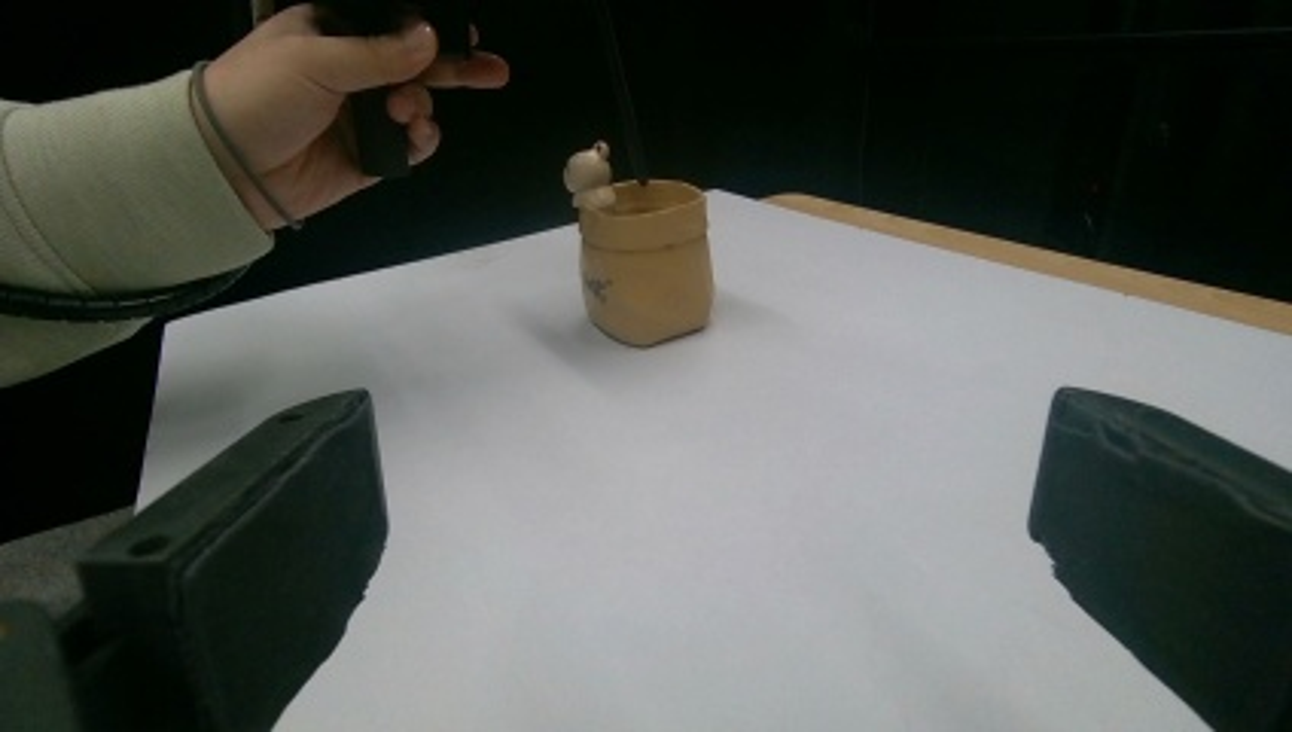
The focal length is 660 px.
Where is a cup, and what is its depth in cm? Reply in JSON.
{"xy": [644, 257], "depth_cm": 35.2}
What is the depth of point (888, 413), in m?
0.297
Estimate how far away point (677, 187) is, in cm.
38.9
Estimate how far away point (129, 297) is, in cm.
29.2
